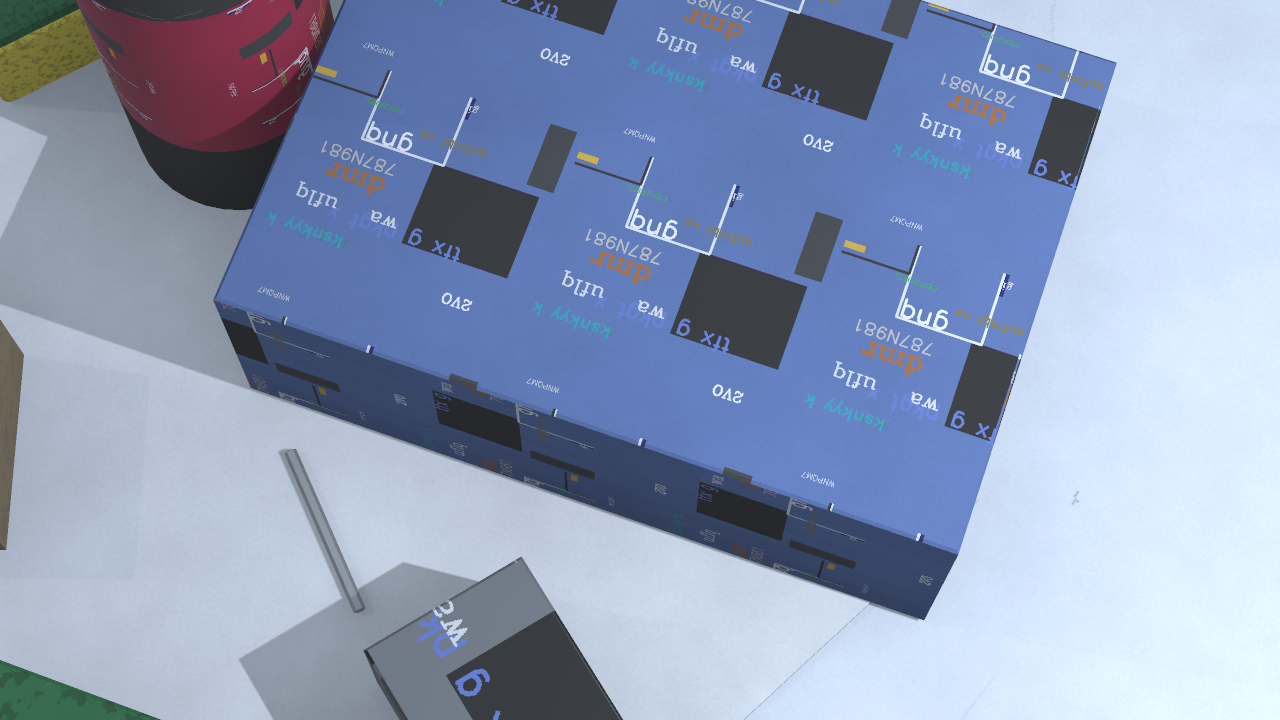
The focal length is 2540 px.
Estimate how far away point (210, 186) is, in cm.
68.2
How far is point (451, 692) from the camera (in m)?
0.614
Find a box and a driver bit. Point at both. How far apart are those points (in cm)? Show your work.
Box: at (678, 258), depth: about 61.8 cm
Driver bit: at (325, 531), depth: about 66.4 cm
Difference in the image plane: about 11.5 cm
Depth difference = 66.4 - 61.8 = 4.6 cm
Total distance = sqrt(difference in the image plane^2 + depth difference^2) = sqrt(11.5^2 + 4.6^2) = 12.4 cm
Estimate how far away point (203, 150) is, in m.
0.658
